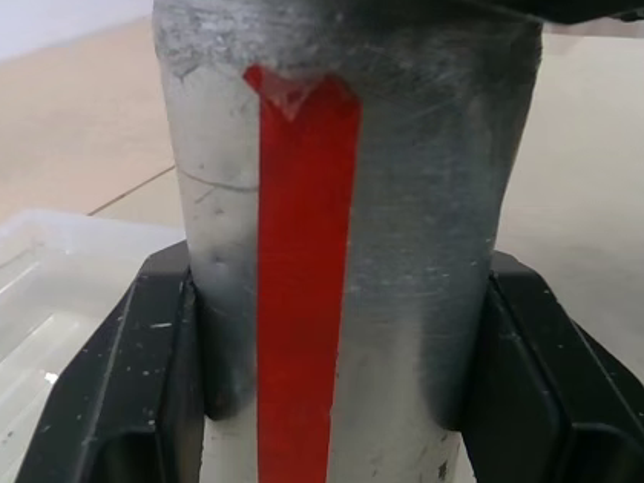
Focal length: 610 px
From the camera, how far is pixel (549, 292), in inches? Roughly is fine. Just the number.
3
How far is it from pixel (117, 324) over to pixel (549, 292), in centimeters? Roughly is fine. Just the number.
5
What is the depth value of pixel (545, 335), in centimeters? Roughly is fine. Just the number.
7
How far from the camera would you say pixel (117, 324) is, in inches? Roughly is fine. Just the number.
3
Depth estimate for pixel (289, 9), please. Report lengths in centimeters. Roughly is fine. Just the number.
6
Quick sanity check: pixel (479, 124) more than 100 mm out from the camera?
No
